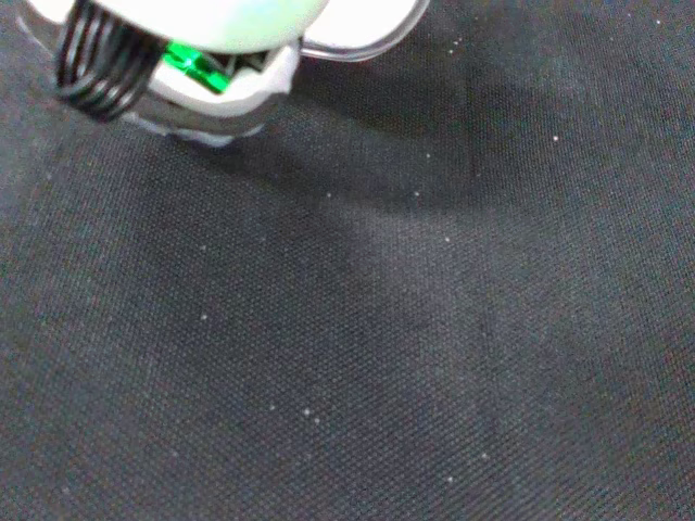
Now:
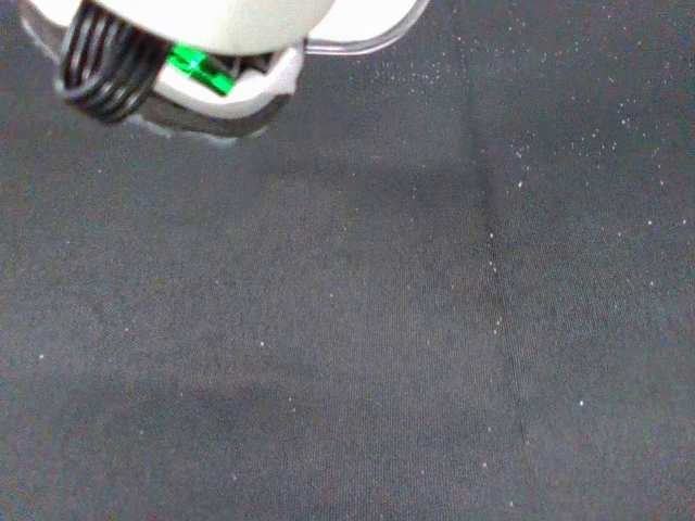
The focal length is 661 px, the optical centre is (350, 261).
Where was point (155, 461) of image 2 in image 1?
out of view
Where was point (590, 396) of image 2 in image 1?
[568, 134]
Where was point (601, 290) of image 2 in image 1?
[594, 23]
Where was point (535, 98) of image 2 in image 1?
out of view
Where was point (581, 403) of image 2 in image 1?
[556, 140]
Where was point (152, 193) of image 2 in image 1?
out of view
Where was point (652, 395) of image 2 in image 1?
[649, 140]
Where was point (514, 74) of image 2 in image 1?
out of view
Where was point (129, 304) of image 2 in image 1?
out of view
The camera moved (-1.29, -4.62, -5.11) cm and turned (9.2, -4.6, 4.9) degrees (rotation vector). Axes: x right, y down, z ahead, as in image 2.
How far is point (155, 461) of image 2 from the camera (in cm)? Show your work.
In image 1: out of view, so can't triangulate
Depth ≈ 17.2 cm
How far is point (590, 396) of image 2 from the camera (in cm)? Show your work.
In image 1: (568, 134)
Lens distortion: small
Corrected for the turn = (568, 134) rotated by (-9.2, 4.6, -4.9) degrees = (616, 219)
Shift in y = 219 - 396 = -177 px
Pixels from centre = 219 - 261 = -42 px
Depth = (focal length · move down - pixels from centre · move ahead) / shift = (661 · (-4.62) - (-42) · (-5.11)) / (-177) = (-3053.82 - 214.62) / (-177) = -3268.44 / (-177) = 18.5 cm
